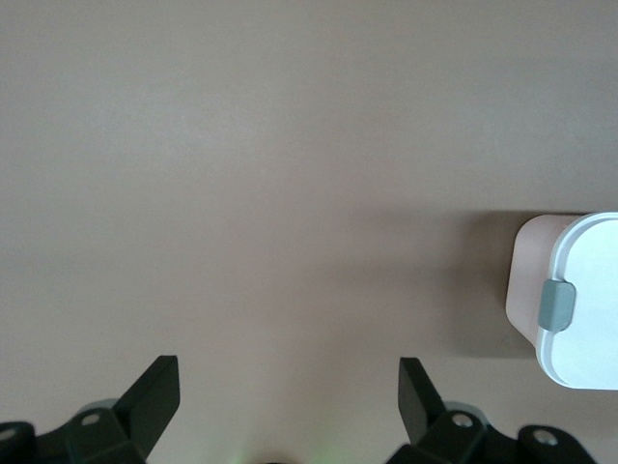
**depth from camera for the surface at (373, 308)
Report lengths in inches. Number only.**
24.7

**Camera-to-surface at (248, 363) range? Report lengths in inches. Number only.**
25.3

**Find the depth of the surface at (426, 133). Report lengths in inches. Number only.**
22.6

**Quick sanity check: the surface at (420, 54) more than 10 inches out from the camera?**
yes

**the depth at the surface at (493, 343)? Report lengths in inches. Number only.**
25.4

